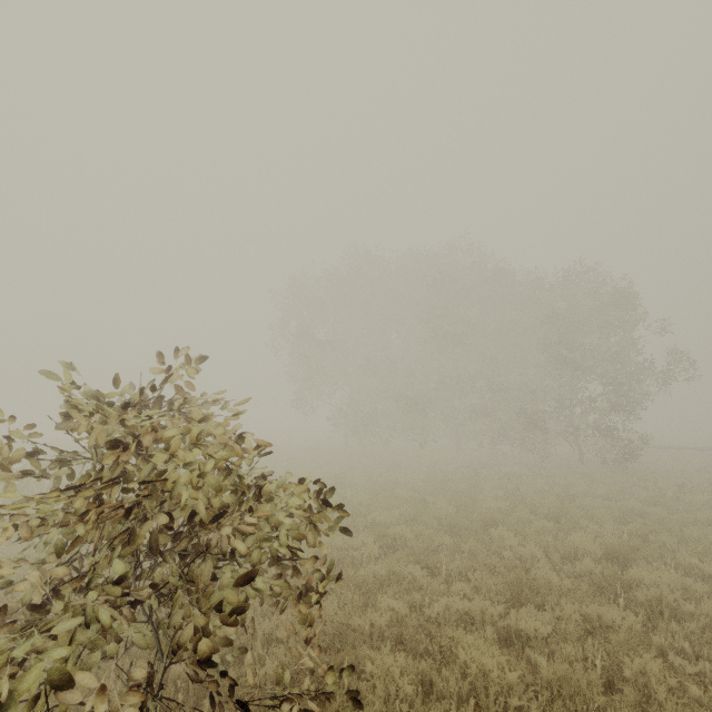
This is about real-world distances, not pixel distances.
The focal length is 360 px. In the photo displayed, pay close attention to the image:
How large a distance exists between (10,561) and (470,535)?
887cm

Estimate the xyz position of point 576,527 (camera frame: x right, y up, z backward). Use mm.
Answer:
(5908, -4598, -9523)

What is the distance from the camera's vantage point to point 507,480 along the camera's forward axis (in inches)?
623

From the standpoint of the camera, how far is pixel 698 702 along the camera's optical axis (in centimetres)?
412

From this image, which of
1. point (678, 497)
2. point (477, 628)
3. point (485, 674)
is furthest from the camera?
point (678, 497)

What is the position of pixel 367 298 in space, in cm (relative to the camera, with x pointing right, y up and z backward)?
(98, 480, -2980)

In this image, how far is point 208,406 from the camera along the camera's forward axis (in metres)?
3.13

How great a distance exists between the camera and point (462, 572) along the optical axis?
728 cm

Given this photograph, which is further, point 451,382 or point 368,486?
point 451,382

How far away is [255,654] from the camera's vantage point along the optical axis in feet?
15.5

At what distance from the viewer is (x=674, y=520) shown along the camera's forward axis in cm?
1020

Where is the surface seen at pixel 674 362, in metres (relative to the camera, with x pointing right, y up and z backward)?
(17.77, -0.34, -19.84)

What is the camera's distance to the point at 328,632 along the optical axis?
518 centimetres

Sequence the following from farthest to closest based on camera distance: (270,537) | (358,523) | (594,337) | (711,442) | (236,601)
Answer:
(711,442), (594,337), (358,523), (270,537), (236,601)

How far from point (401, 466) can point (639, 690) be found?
52.9 ft

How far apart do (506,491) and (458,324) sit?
38.9 feet

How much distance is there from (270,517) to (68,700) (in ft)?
5.45

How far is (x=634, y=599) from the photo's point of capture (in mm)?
5957

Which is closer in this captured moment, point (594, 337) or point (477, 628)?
point (477, 628)

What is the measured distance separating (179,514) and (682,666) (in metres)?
6.91

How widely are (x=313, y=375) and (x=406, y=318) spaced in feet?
30.6

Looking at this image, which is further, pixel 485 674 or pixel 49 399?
pixel 49 399

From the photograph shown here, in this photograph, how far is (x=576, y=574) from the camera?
7121mm
